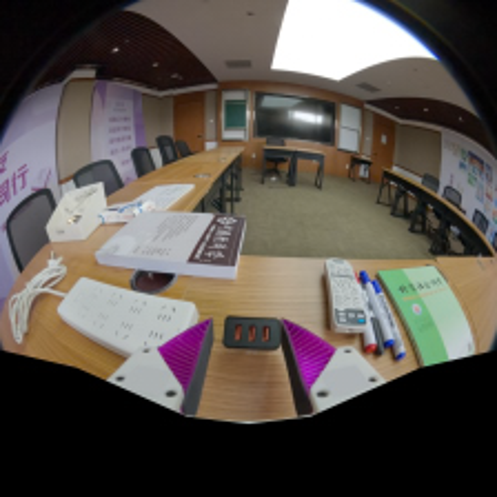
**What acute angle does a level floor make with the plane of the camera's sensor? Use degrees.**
57 degrees

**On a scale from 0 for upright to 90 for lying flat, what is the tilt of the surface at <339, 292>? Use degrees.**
88 degrees

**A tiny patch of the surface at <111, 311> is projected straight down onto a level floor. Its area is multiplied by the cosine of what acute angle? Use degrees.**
0 degrees

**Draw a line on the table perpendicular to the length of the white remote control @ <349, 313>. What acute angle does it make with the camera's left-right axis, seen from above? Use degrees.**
10 degrees

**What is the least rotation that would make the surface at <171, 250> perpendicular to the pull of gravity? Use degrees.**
2 degrees

